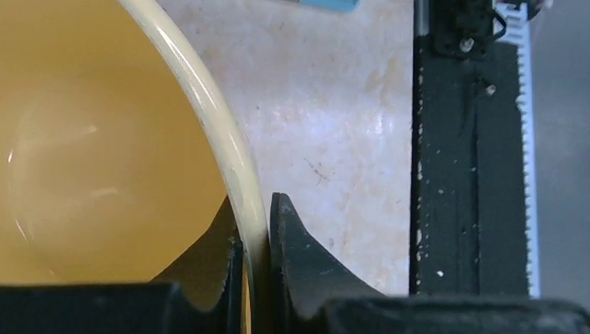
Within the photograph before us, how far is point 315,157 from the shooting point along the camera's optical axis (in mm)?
437

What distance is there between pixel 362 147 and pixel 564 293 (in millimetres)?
246

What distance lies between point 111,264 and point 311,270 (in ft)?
0.48

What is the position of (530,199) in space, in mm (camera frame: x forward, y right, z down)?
(481, 236, 32)

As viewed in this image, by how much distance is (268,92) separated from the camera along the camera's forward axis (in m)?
0.43

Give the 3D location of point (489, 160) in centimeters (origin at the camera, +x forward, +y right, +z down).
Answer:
(47.7, 19.5, -0.7)

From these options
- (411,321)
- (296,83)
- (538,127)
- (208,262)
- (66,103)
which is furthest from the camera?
(538,127)

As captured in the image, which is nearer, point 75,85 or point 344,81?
point 75,85

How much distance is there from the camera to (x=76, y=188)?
201mm

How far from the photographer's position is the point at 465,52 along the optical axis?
0.48 meters

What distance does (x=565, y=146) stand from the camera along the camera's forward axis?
503mm

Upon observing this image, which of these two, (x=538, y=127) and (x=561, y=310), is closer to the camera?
(x=561, y=310)

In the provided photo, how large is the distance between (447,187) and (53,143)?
1.218ft

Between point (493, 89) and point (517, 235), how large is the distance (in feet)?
0.49

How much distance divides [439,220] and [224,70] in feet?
0.83

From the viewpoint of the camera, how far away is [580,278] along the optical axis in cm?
48.3

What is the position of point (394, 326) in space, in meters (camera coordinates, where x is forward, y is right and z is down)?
(0.033, 0.007, 0.011)

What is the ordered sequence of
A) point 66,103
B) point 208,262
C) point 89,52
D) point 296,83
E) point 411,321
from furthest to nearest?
point 296,83 → point 66,103 → point 89,52 → point 208,262 → point 411,321

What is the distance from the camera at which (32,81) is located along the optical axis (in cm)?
19.1

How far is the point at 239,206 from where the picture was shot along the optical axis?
0.10m

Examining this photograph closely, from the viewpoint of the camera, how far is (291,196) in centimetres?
42.6

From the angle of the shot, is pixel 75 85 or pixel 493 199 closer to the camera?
pixel 75 85

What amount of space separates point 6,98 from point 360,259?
1.073 feet
